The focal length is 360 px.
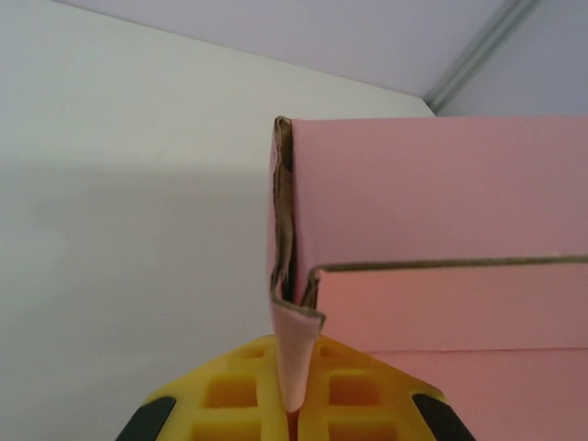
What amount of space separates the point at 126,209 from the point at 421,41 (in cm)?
55.8

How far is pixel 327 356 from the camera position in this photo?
80 mm

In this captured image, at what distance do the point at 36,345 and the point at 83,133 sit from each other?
178 millimetres

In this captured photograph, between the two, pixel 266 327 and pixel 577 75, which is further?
pixel 577 75

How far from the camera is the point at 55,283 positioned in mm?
221

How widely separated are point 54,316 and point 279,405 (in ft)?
0.668

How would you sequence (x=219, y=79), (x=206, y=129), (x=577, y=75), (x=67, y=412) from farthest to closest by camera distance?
(x=577, y=75), (x=219, y=79), (x=206, y=129), (x=67, y=412)

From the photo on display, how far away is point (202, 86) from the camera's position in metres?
0.418

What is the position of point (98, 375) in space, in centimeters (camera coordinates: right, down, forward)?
(-10.9, 8.8, 20.2)

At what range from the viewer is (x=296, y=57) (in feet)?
1.796

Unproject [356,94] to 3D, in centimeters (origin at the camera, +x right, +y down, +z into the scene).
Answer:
(11.3, -21.5, 61.2)

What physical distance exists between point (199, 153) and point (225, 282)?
0.457 ft

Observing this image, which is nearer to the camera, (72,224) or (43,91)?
(72,224)

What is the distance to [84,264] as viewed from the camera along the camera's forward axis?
0.236 m

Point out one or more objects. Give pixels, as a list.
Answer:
- paper box [441, 203]

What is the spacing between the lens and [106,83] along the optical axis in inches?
13.72

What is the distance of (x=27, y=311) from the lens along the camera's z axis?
205mm

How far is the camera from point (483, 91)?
2.163ft
